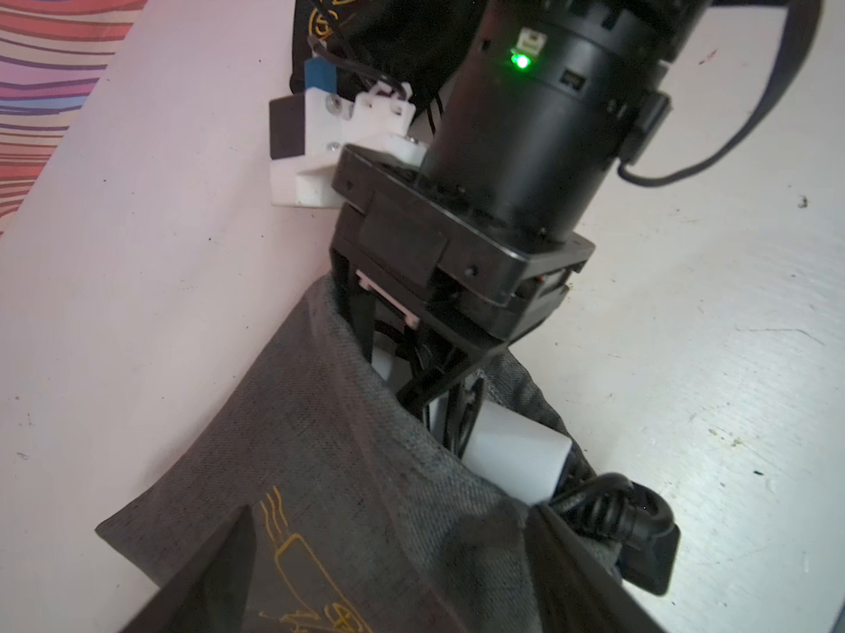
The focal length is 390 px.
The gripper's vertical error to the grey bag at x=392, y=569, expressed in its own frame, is 6 centimeters down.
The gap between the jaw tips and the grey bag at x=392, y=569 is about 6 centimeters.
